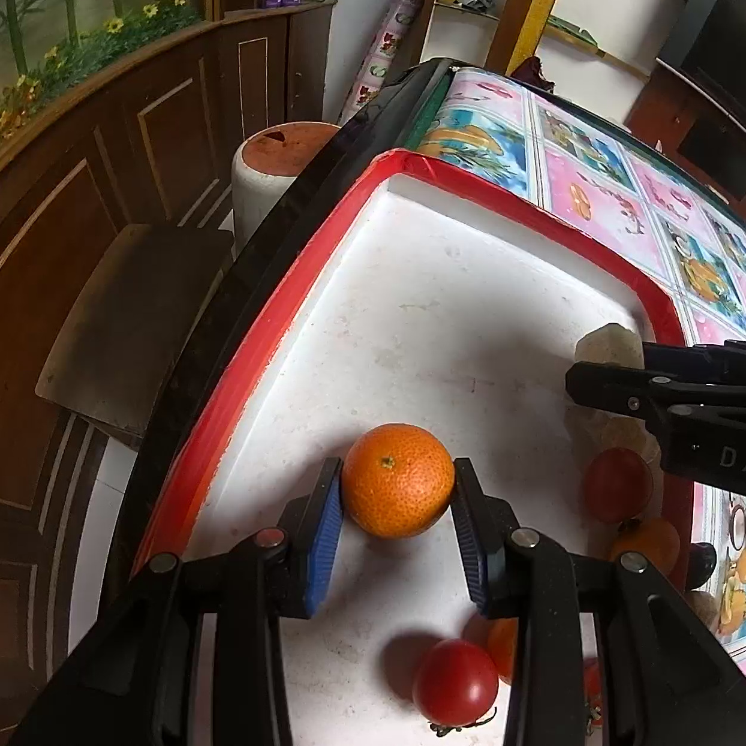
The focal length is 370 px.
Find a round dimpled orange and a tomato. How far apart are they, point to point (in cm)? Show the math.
Round dimpled orange: at (399, 481), depth: about 9.9 cm
Tomato: at (454, 682), depth: about 8.0 cm
Difference in the image plane: about 6.4 cm
Depth difference = 9.9 - 8.0 = 1.9 cm
Total distance = sqrt(difference in the image plane^2 + depth difference^2) = sqrt(6.4^2 + 1.9^2) = 6.7 cm
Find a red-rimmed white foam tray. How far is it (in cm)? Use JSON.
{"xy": [343, 301], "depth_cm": 15.7}
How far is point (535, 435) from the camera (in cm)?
15.1
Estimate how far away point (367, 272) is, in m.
0.167
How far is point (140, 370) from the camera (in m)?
0.413
